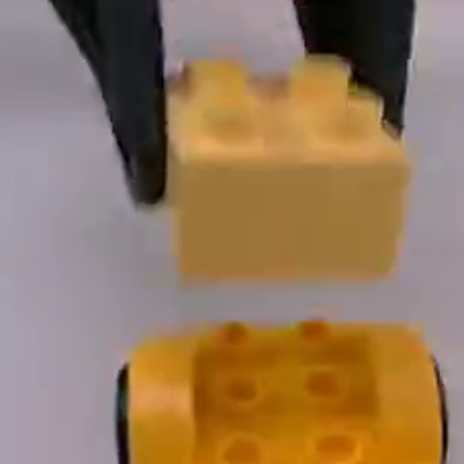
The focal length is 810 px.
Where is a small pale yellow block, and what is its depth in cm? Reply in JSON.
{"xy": [289, 176], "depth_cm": 10.7}
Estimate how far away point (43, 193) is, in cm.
25.6
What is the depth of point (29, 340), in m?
0.200
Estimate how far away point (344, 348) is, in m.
0.163
